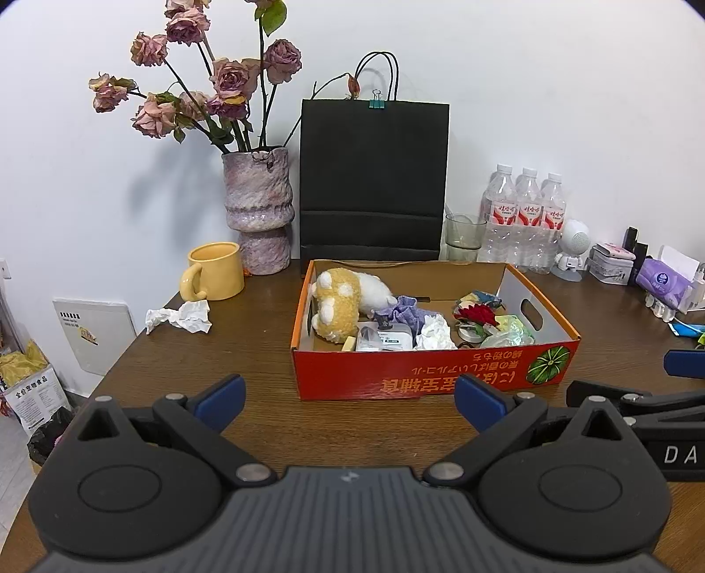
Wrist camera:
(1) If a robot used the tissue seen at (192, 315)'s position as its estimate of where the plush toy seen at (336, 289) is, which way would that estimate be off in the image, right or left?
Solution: left
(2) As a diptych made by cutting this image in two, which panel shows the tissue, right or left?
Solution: left
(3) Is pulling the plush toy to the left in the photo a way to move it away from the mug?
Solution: no
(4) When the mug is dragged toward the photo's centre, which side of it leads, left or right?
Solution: right
